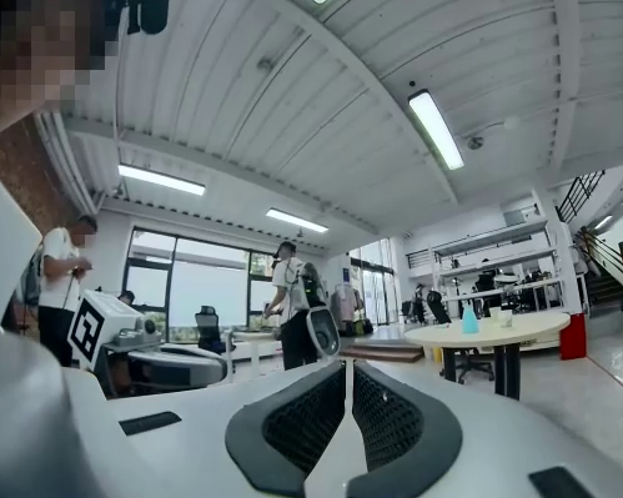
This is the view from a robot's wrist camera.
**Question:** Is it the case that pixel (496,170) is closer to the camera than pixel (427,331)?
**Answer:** nope

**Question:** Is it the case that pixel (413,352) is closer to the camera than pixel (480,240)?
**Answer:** nope

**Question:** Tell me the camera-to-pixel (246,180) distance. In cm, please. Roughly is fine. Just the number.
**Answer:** 263

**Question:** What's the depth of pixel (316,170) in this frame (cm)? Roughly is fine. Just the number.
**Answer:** 269

